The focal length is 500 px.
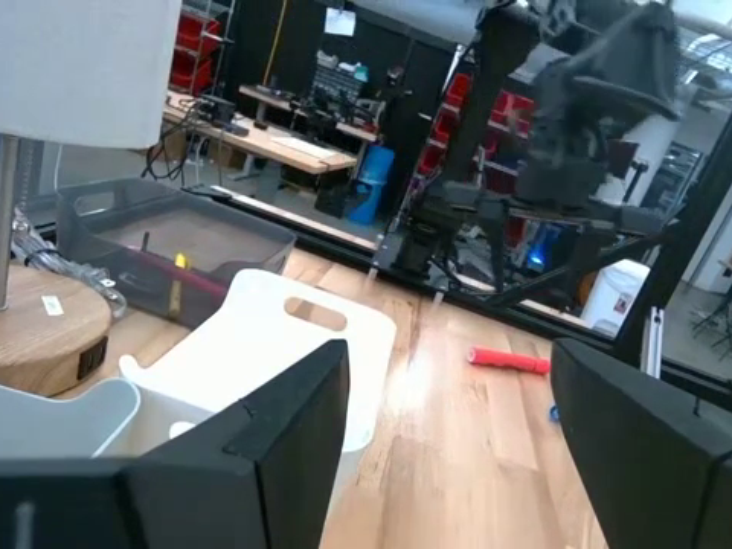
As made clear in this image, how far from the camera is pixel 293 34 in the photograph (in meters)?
4.862

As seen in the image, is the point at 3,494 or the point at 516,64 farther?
the point at 516,64

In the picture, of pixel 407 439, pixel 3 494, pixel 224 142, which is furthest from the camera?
pixel 224 142

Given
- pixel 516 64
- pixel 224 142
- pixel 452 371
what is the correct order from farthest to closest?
pixel 224 142, pixel 516 64, pixel 452 371

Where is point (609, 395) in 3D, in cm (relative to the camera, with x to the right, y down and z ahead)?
(4.0, 2.0, 7.8)

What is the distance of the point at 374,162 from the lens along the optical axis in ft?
15.130

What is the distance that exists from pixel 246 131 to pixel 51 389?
199.2 cm

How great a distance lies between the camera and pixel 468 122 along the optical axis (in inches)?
26.60

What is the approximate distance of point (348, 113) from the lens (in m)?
4.719

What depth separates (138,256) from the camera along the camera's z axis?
0.452m

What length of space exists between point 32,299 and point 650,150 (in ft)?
16.006

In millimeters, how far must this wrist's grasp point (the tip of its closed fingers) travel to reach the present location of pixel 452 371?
465

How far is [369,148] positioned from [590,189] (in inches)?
170.72

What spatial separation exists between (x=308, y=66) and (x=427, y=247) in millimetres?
4617

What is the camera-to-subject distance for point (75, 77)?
0.268 m

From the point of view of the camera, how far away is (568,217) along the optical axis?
1.362 ft

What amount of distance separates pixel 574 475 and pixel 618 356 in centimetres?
37.6

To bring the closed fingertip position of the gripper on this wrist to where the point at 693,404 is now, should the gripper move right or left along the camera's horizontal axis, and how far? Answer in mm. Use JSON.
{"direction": "right", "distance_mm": 29}

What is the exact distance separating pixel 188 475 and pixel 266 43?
540.2 centimetres

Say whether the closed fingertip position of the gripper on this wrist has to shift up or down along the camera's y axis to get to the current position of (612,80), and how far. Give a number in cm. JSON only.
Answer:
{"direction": "up", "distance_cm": 15.8}

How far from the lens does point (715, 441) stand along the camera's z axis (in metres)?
0.059

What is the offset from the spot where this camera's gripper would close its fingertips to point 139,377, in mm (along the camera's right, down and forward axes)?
(-137, 33, 158)

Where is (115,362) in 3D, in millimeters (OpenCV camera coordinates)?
(-191, 67, 394)

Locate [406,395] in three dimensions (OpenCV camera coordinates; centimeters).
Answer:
(4.0, 11.9, 48.1)

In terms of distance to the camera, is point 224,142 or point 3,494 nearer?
point 3,494

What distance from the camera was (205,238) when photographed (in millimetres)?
590

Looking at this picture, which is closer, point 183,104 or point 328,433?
point 328,433
